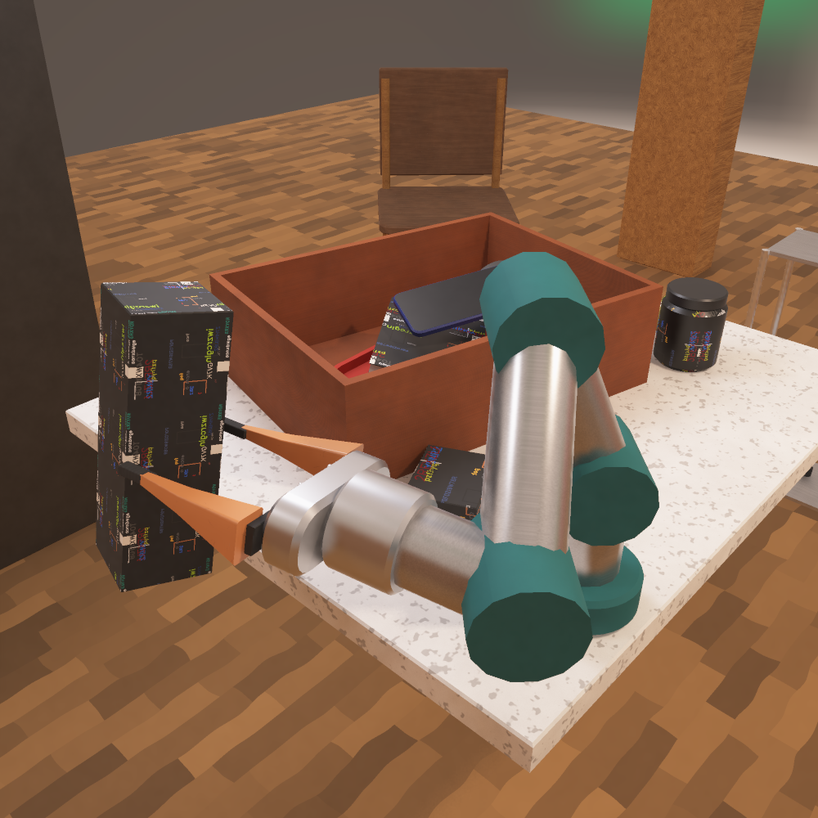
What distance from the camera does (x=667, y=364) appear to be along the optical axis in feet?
3.320

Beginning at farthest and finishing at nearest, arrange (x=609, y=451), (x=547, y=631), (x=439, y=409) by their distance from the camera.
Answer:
(x=439, y=409) → (x=609, y=451) → (x=547, y=631)

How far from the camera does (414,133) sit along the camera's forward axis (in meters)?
2.865

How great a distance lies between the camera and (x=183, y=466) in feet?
1.927

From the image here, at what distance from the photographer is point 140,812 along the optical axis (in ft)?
4.736

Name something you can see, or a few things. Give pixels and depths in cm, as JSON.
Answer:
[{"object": "box", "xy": [159, 423], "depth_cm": 56.3}]

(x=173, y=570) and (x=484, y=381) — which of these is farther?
(x=484, y=381)

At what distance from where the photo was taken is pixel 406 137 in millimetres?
2869

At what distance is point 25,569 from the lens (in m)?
1.958

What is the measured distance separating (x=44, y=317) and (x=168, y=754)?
0.927 meters

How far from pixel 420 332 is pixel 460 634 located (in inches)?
13.94

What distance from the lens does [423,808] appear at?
1.453 meters

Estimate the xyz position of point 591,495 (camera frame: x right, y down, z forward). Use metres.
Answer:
(0.125, 0.059, 0.587)

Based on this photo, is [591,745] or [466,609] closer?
[466,609]

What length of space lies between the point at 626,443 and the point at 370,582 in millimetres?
216

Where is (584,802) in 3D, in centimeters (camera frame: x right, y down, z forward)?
(30.1, 67.7, 146.4)

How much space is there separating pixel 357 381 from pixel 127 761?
1.122 m

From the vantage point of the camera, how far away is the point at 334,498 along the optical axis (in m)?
0.519
